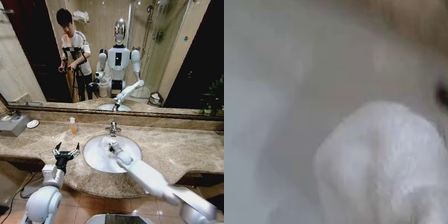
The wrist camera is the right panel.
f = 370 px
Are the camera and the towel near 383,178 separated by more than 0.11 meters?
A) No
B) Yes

B)

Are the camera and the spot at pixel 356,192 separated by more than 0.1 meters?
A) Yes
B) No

A)

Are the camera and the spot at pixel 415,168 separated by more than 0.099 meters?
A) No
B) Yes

B)

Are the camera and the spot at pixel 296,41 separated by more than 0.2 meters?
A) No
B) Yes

B)

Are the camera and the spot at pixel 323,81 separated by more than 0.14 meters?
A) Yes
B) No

A)

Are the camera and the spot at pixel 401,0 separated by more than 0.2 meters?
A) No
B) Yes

B)

